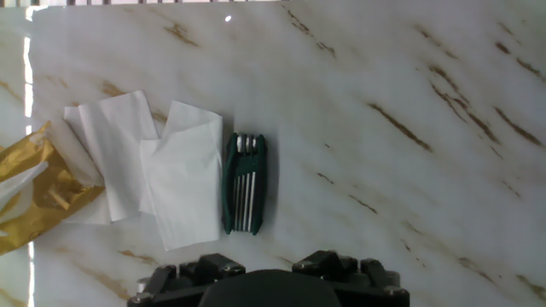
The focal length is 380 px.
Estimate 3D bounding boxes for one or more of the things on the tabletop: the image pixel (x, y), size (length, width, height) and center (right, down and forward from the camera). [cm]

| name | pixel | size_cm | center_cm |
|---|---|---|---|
| green folding hex key set | [245, 172] | [10.5, 4.6, 2.1] | [-3.1, 3.2, 42.4] |

